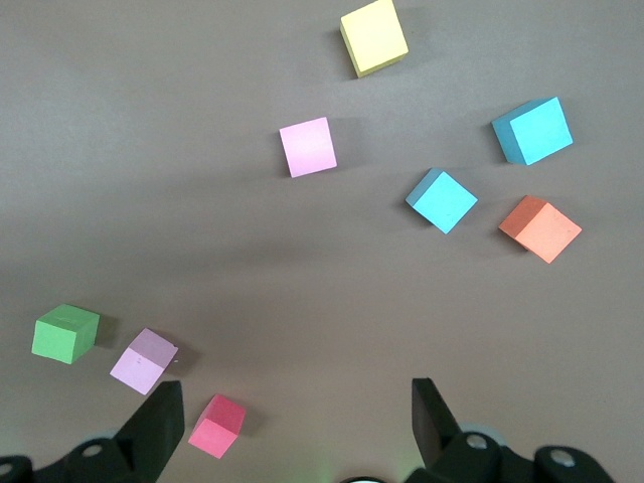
the pink cube @ (307, 141) width estimate:
6 centimetres
object width the pink block @ (217, 428):
6 centimetres
the green block @ (65, 331) width, estimated:
8 centimetres
proximity winner the pink block @ (217, 428) vs the pink cube @ (307, 141):
the pink cube
